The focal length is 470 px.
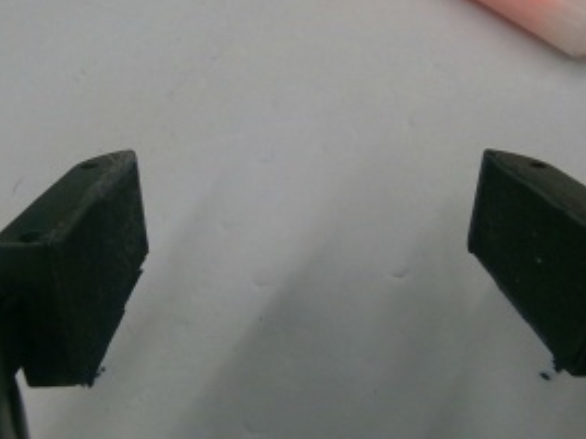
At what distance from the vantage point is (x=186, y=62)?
173mm

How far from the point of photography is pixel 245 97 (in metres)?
0.158

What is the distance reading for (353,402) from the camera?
0.106m

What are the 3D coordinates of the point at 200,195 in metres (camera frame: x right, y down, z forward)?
(-0.028, -0.007, 0.143)

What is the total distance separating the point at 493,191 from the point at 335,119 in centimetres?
6.4

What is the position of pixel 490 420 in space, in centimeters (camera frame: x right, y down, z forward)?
(4.1, 4.2, 9.9)

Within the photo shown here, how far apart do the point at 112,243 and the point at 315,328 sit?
0.175ft

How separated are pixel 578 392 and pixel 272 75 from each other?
0.123 metres

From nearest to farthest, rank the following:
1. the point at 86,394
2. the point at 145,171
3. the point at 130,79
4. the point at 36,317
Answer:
the point at 36,317
the point at 86,394
the point at 145,171
the point at 130,79

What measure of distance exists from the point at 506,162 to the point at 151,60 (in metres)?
0.139

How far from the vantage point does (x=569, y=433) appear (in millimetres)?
95

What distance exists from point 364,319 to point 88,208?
0.068 metres

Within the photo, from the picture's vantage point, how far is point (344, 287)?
0.120m

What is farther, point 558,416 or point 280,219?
point 280,219

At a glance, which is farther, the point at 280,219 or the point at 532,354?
the point at 280,219

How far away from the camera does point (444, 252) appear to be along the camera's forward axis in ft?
0.387

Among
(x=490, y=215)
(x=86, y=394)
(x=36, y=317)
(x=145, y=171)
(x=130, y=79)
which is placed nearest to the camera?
(x=36, y=317)

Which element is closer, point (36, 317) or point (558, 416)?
point (36, 317)

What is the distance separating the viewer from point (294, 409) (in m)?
0.109

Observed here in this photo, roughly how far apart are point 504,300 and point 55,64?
0.616ft

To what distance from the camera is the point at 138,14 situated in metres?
0.195

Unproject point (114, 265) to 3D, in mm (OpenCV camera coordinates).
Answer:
(-34, 9, 89)

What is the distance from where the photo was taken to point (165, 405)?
0.379 feet
